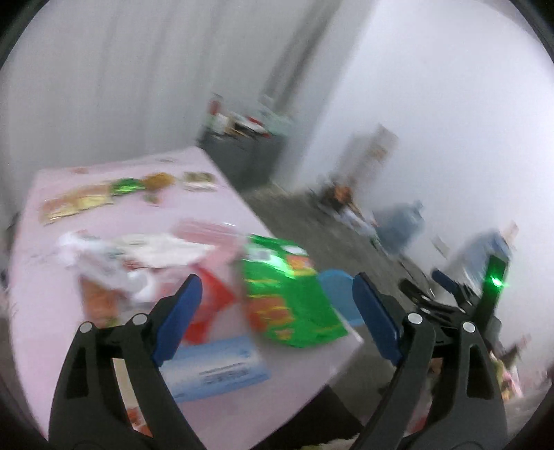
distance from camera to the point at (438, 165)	49.4 in.
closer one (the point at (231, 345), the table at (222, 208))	The point at (231, 345).
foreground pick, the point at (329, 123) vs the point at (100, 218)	The point at (100, 218).
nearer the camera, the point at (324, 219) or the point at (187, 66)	The point at (187, 66).
